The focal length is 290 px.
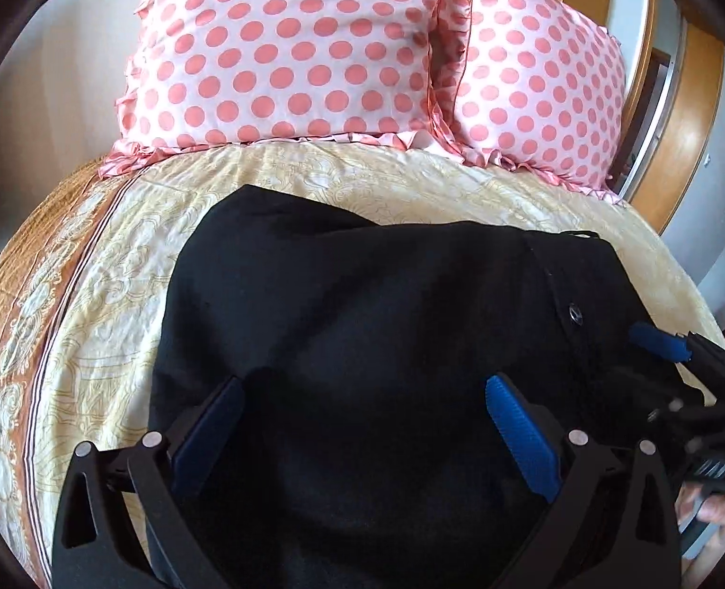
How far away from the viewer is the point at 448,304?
119 millimetres

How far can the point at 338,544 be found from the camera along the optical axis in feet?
0.234

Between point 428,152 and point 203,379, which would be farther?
point 428,152

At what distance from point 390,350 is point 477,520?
0.244 feet

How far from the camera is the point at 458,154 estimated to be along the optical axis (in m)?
0.322

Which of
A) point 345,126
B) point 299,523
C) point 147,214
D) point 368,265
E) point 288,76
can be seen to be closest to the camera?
point 299,523

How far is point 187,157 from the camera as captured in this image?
280 mm

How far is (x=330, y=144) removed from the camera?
1.052 feet

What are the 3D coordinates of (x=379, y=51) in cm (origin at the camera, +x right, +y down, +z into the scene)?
(2.0, -29.8, 26.5)

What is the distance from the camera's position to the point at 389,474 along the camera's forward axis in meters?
0.085

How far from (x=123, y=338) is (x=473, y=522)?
0.628 feet

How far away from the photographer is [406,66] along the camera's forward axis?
0.288 m

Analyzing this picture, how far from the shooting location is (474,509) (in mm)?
77

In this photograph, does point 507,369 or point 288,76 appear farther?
point 288,76

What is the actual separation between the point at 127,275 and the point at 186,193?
103 mm

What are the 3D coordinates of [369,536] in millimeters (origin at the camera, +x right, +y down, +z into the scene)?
(2, 81, 73)

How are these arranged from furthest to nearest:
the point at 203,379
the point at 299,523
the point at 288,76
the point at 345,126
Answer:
1. the point at 345,126
2. the point at 288,76
3. the point at 203,379
4. the point at 299,523

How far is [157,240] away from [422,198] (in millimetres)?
229

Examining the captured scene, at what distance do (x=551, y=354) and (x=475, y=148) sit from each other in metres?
0.351

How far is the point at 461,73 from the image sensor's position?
13.11 inches

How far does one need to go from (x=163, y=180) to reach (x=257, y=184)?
0.119 meters

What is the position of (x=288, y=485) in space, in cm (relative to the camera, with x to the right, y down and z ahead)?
(-2.6, 6.6, 8.3)
